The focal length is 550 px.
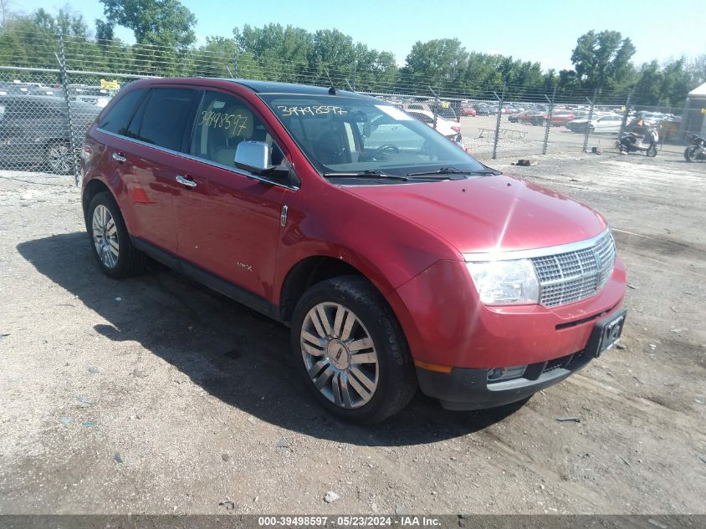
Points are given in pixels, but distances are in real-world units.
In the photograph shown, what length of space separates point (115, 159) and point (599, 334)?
4.13 metres

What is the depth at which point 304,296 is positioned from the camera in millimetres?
3248

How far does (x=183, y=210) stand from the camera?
4138 mm

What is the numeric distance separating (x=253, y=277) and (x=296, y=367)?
0.66m

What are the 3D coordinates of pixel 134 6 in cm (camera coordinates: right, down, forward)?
(-2523, -2981, 6346)

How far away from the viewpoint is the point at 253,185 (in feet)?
11.6

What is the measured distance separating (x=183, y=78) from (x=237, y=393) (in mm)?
2680

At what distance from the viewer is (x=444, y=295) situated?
2.61 metres

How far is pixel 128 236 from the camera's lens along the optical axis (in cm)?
497

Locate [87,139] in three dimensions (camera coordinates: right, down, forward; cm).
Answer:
(-262, -124, 544)

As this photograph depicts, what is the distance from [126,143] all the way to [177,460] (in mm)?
3046

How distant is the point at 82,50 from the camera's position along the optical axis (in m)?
18.2

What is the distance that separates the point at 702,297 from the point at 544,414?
3155 millimetres

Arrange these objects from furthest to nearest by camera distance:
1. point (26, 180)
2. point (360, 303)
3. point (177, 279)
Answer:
1. point (26, 180)
2. point (177, 279)
3. point (360, 303)

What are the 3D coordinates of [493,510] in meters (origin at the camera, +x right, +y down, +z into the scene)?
(0.66, 1.16, 2.59)

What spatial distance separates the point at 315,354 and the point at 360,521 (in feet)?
3.37

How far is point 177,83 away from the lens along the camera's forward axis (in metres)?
4.59

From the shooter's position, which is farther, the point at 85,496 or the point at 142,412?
the point at 142,412

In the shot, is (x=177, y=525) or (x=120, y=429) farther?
(x=120, y=429)

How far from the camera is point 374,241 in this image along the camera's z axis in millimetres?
2857

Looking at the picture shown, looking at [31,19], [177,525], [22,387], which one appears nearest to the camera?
[177,525]

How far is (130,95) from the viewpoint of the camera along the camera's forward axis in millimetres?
5103

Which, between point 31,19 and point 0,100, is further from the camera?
point 31,19
